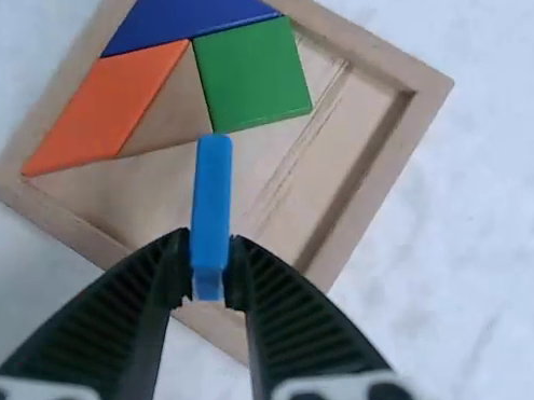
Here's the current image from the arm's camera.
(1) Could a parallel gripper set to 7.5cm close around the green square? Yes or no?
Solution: yes
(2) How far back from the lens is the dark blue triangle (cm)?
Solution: 18.4cm
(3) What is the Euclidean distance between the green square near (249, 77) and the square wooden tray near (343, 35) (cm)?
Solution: 4.0cm
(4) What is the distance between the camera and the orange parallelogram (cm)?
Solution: 18.2cm
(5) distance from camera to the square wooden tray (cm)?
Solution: 18.4cm
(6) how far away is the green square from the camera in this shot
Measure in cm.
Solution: 18.0cm
